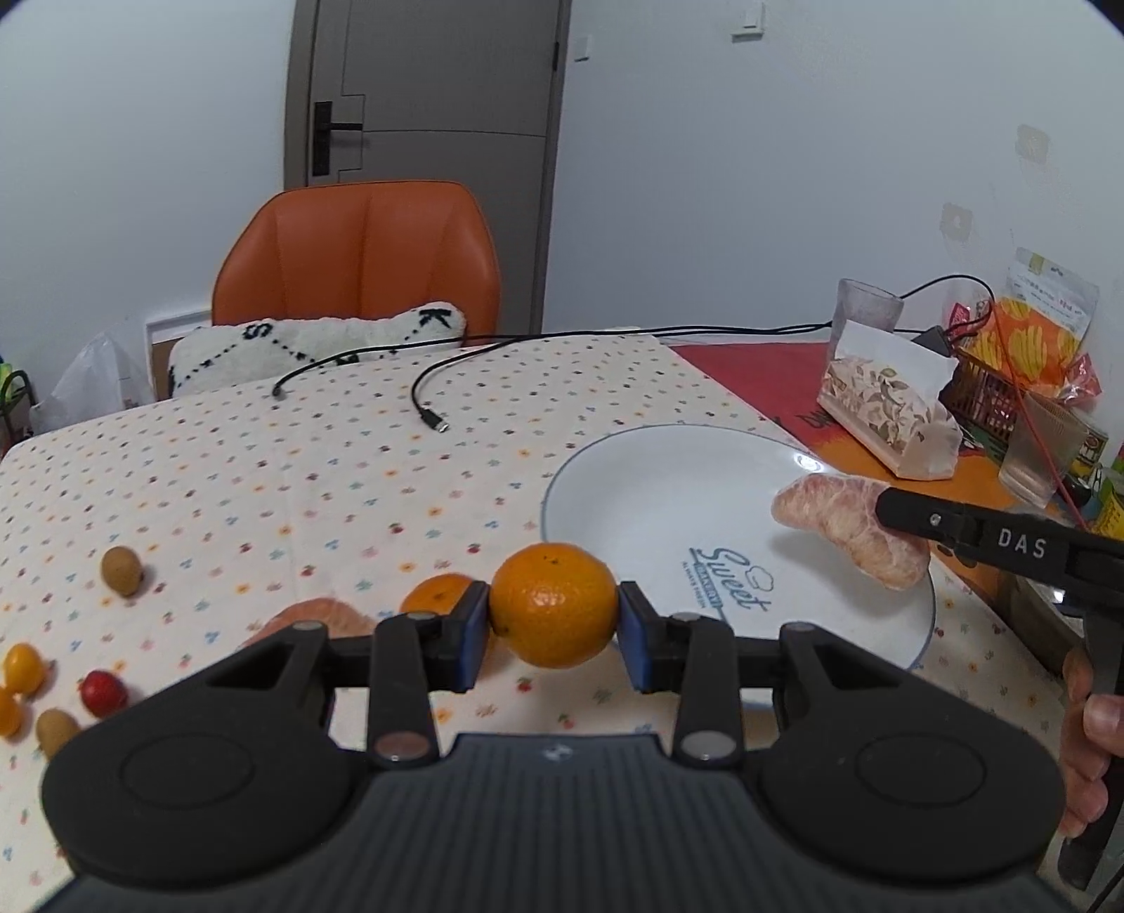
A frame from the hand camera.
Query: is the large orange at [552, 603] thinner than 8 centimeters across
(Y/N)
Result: Y.
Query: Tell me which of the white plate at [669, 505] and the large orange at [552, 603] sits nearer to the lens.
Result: The large orange, I think.
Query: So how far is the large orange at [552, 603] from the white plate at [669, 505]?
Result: Around 18.3 centimeters, point to point.
